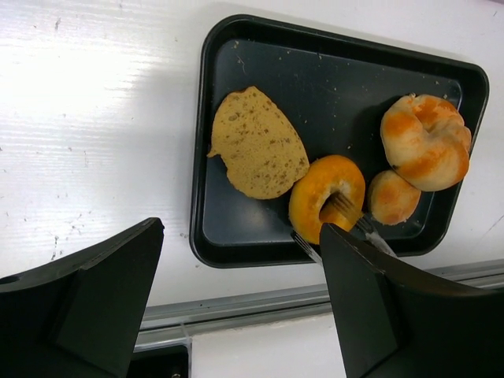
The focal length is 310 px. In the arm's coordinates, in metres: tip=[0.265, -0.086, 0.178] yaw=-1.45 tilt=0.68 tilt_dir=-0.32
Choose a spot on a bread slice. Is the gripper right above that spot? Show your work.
Bread slice: pixel (260, 147)
Where the gripper would land: (194, 167)
Error right in the picture ≈ 0.063 m
Error up in the picture ≈ 0.015 m
Picture right, in the arm's axes = (cos(yaw), sin(yaw)) = (cos(-1.45), sin(-1.45)) = (0.121, -0.993)
Picture up, in the arm's axes = (-sin(yaw), cos(yaw)) = (0.993, 0.121)
Move = error right × picture right + error up × picture up = 0.063 × (0.121, -0.993) + 0.015 × (0.993, 0.121) = (0.023, -0.061) m
New position = tip + move = (0.265, -0.086) + (0.023, -0.061) = (0.288, -0.147) m
Length of the move = √(0.023² + (-0.061)²) = 0.065 m
Lined up (within 0.02 m)? 0.065 ≥ 0.02, so no
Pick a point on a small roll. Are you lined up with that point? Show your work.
Small roll: pixel (392, 197)
Where the gripper would land: (194, 167)
Error right in the picture ≈ 0.220 m
Error up in the picture ≈ -0.045 m
Picture right, in the arm's axes = (cos(yaw), sin(yaw)) = (cos(-1.45), sin(-1.45)) = (0.121, -0.993)
Picture up, in the arm's axes = (-sin(yaw), cos(yaw)) = (0.993, 0.121)
Move = error right × picture right + error up × picture up = 0.220 × (0.121, -0.993) + (-0.045) × (0.993, 0.121) = (-0.018, -0.224) m
New position = tip + move = (0.265, -0.086) + (-0.018, -0.224) = (0.247, -0.310) m
Length of the move = √((-0.018)² + (-0.224)²) = 0.225 m
Lined up (within 0.02 m)? 0.225 ≥ 0.02, so no
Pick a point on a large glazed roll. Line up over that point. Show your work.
Large glazed roll: pixel (426, 138)
Where the gripper would land: (194, 167)
Error right in the picture ≈ 0.237 m
Error up in the picture ≈ 0.024 m
Picture right, in the arm's axes = (cos(yaw), sin(yaw)) = (cos(-1.45), sin(-1.45)) = (0.121, -0.993)
Picture up, in the arm's axes = (-sin(yaw), cos(yaw)) = (0.993, 0.121)
Move = error right × picture right + error up × picture up = 0.237 × (0.121, -0.993) + 0.024 × (0.993, 0.121) = (0.053, -0.232) m
New position = tip + move = (0.265, -0.086) + (0.053, -0.232) = (0.318, -0.318) m
Length of the move = √(0.053² + (-0.232)²) = 0.238 m
Lined up before the move (within 0.02 m)? 0.238 ≥ 0.02, so no
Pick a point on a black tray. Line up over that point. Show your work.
Black tray: pixel (333, 83)
Where the gripper would land: (194, 167)
Error right in the picture ≈ 0.150 m
Error up in the picture ≈ 0.077 m
Picture right, in the arm's axes = (cos(yaw), sin(yaw)) = (cos(-1.45), sin(-1.45)) = (0.121, -0.993)
Picture up, in the arm's axes = (-sin(yaw), cos(yaw)) = (0.993, 0.121)
Move = error right × picture right + error up × picture up = 0.150 × (0.121, -0.993) + 0.077 × (0.993, 0.121) = (0.095, -0.140) m
New position = tip + move = (0.265, -0.086) + (0.095, -0.140) = (0.360, -0.226) m
Length of the move = √(0.095² + (-0.140)²) = 0.169 m
Lined up before the move (within 0.02 m)? 0.169 ≥ 0.02, so no
